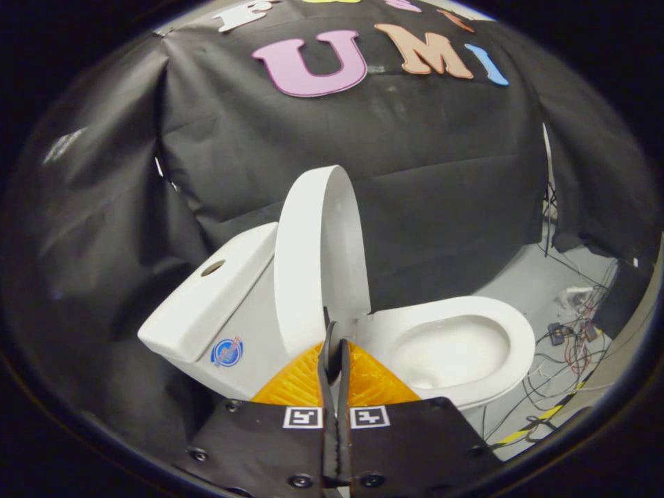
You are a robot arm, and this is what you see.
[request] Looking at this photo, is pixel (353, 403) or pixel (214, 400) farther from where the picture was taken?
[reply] Looking at pixel (353, 403) and pixel (214, 400), the one further back is pixel (214, 400).
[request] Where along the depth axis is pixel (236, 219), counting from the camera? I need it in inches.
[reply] The camera is separated from pixel (236, 219) by 24.2 in.
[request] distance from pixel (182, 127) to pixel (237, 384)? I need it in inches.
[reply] Straight-line distance, pixel (182, 127) to pixel (237, 384): 28.7 in.
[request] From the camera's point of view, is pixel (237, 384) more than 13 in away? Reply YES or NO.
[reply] NO
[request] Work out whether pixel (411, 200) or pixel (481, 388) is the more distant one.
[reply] Comparing pixel (411, 200) with pixel (481, 388), the object at greater depth is pixel (411, 200).
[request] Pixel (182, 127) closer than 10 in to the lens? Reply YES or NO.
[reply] NO
